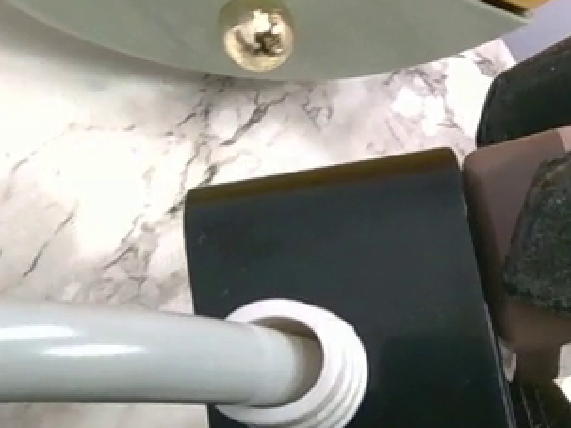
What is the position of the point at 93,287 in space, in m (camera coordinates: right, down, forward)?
(-0.056, 0.023, 0.260)

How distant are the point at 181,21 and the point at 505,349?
0.643ft

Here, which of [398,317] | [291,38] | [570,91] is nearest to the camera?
[398,317]

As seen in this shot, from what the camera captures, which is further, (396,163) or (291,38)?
(291,38)

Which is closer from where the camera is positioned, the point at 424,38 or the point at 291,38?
the point at 291,38

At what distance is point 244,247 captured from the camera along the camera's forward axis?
90mm

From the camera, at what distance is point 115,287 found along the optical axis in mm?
265

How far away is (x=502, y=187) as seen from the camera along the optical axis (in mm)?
93

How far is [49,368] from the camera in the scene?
59 mm

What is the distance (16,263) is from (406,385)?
0.19 metres

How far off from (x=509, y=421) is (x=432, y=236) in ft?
0.07

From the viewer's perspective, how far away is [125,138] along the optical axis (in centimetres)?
28.9

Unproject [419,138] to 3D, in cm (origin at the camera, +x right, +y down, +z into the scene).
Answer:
(6.6, -3.7, 39.8)

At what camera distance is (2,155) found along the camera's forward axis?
260mm

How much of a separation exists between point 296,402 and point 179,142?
23.2 centimetres

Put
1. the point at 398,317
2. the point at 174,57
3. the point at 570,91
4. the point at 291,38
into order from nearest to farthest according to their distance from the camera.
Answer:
the point at 398,317 → the point at 570,91 → the point at 291,38 → the point at 174,57

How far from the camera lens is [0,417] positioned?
22.8cm

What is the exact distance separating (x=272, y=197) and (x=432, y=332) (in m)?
0.02

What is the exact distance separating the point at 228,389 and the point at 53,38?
237 millimetres

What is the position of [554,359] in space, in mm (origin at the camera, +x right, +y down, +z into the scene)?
(33, 18, 95)

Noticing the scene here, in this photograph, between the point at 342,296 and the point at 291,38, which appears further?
the point at 291,38

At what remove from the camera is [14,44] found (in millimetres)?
277

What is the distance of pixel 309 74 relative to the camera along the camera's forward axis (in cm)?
30.7
